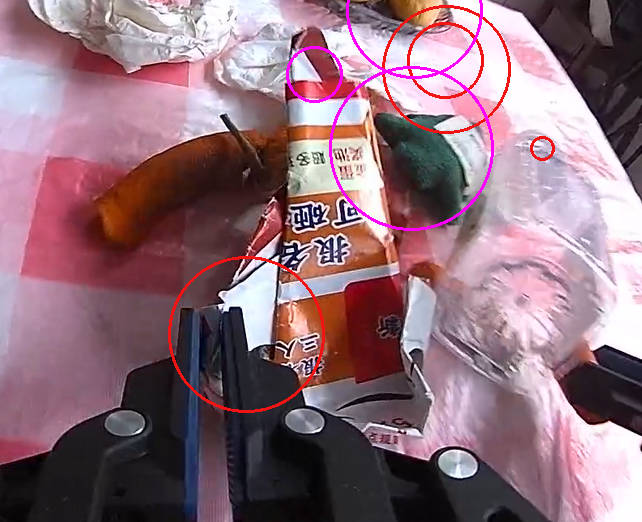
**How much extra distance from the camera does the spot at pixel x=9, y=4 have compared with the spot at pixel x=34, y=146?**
That's about 27 millimeters.

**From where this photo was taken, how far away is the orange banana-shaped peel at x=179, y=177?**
Its depth is about 170 millimeters.

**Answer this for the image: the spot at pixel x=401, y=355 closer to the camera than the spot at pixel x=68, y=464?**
nope

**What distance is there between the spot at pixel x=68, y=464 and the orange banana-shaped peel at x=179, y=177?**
They're about 124 millimeters apart.

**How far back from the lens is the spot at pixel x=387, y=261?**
About 147 millimeters.

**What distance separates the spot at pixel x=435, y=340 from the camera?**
I'd estimate 200 millimeters.

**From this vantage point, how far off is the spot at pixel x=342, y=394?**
Depth: 138 millimeters.

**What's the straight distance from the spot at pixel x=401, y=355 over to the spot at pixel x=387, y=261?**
roughly 28 millimeters

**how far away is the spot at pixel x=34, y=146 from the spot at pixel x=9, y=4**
Best guess: 102 millimeters.

